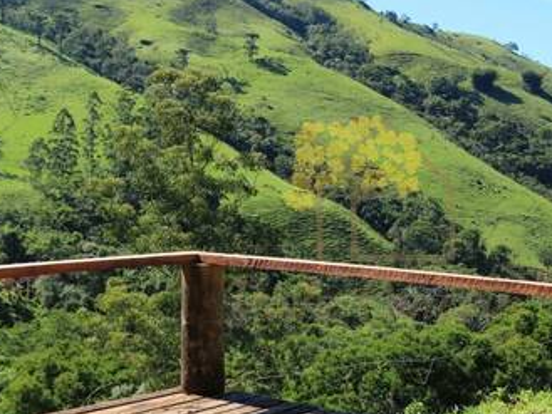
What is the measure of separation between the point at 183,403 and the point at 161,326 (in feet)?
59.1

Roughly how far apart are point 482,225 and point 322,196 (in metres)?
9.97

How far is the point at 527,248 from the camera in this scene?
50610mm

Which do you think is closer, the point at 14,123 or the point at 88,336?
the point at 88,336

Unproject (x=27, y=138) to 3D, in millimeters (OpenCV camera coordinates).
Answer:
(-15330, -4245, 57236)

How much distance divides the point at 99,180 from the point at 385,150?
3595cm

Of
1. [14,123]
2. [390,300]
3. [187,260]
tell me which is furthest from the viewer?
[14,123]

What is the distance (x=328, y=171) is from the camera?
54507 mm

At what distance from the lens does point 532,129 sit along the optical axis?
243 ft

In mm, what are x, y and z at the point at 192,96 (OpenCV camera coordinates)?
(-2567, -3433, 28026)

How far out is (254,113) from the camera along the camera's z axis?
63206 millimetres

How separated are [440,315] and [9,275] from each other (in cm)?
2672

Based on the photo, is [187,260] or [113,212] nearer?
[187,260]

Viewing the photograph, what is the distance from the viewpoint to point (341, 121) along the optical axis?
213ft

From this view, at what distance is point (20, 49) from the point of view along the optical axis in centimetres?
7230

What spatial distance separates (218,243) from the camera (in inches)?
1007

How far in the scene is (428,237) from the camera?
4850cm

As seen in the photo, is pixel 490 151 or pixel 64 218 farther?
pixel 490 151

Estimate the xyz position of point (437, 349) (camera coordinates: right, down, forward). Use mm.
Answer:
(2704, 2401, 14570)

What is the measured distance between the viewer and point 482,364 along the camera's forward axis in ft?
46.0

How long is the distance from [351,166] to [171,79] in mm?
29345

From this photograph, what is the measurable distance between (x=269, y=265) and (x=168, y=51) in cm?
7255

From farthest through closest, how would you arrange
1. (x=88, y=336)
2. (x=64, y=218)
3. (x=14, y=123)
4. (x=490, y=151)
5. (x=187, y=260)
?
(x=490, y=151) → (x=14, y=123) → (x=64, y=218) → (x=88, y=336) → (x=187, y=260)
